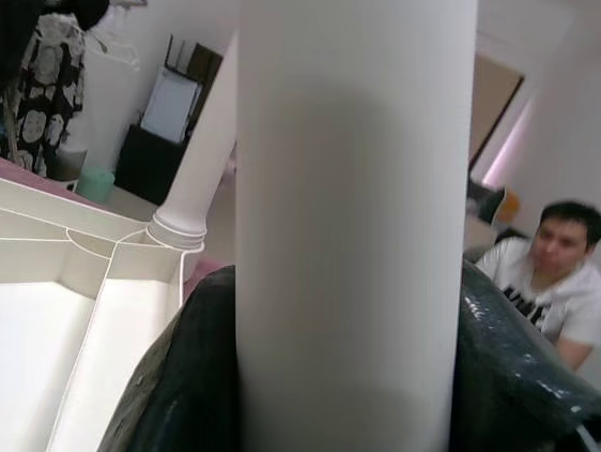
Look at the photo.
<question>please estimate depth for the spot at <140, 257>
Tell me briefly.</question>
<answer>Maybe 383 mm.</answer>
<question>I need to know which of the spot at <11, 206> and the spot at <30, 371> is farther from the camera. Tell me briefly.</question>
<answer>I think the spot at <11, 206>.</answer>
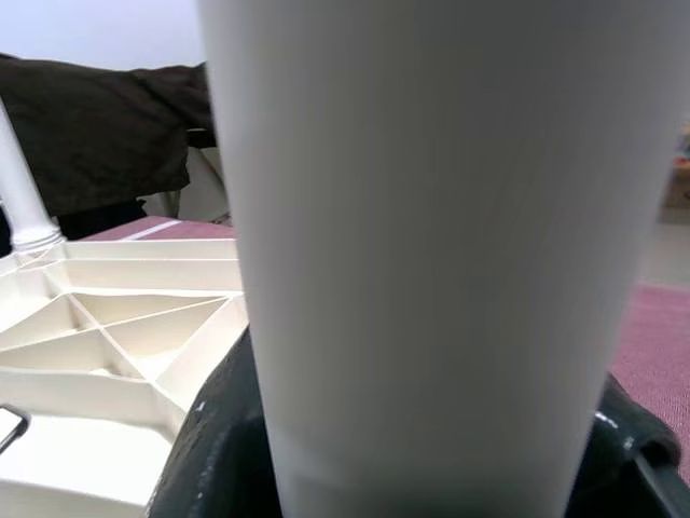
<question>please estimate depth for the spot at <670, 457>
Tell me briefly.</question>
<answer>Maybe 63 mm.</answer>
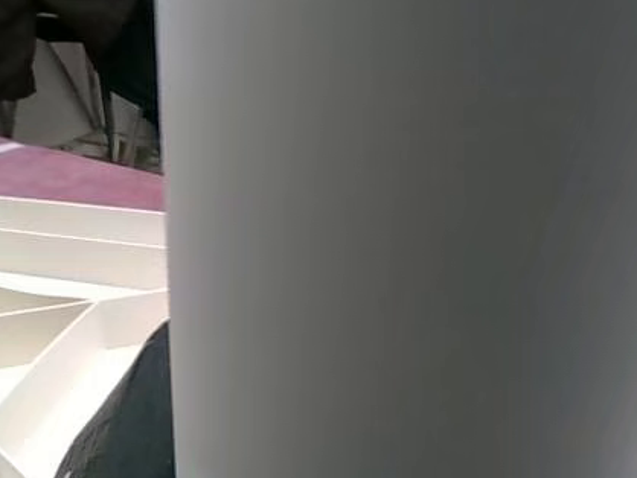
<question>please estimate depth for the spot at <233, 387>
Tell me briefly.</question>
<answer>Maybe 62 mm.</answer>
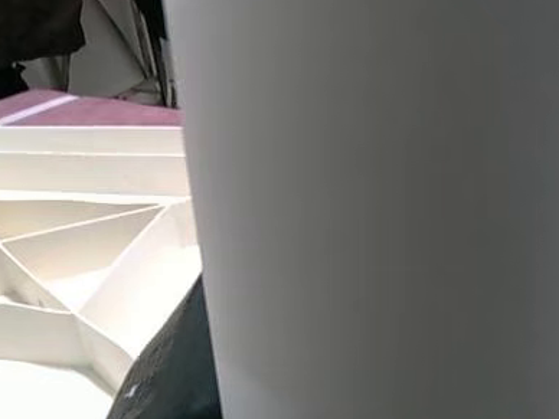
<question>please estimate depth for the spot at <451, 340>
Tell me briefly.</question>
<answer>Maybe 57 mm.</answer>
